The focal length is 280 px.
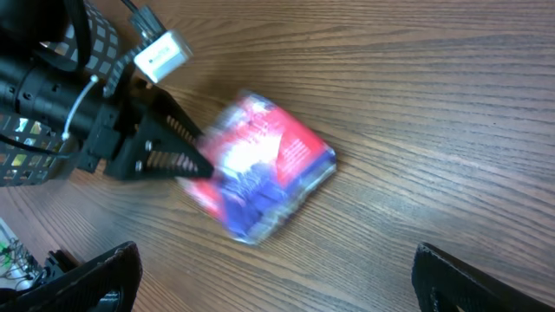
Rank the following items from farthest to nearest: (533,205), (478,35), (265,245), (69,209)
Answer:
(69,209), (265,245), (478,35), (533,205)

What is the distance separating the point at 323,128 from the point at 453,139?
0.129 meters

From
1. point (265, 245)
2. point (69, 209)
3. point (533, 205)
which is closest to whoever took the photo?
point (533, 205)

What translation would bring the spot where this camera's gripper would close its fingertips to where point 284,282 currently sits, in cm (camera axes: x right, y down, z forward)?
(1.0, 11.1, 22.3)

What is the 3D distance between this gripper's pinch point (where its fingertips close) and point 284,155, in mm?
187

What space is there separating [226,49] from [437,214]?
34.7 centimetres

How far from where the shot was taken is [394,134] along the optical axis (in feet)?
0.939

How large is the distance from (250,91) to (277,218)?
18.4 cm

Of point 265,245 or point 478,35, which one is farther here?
point 265,245

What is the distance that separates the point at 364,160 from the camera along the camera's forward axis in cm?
29.6

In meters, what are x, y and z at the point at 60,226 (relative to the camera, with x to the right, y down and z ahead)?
(-0.443, 0.148, 0.574)

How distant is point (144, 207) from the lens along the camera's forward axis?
0.455m

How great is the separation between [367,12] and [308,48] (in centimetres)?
7.8

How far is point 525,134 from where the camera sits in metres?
0.235

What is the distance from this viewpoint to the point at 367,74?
1.017ft

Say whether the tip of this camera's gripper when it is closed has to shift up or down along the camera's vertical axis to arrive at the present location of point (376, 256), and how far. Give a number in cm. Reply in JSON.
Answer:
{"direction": "down", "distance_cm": 6.5}

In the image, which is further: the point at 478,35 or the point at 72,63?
the point at 478,35

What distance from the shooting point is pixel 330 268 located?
0.969 ft

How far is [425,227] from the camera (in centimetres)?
26.0

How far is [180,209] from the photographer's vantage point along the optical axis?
414mm

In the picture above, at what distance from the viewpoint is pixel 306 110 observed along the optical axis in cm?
33.9

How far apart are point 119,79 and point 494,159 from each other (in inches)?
12.96

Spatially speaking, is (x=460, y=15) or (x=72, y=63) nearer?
(x=72, y=63)

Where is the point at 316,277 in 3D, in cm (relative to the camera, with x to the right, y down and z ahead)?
(4.4, 13.2, 30.1)

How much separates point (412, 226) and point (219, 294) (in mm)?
247

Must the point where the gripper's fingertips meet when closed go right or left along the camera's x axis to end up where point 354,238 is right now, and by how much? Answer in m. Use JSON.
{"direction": "right", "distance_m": 0.082}

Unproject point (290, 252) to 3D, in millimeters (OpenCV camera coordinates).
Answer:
(18, 112, 320)
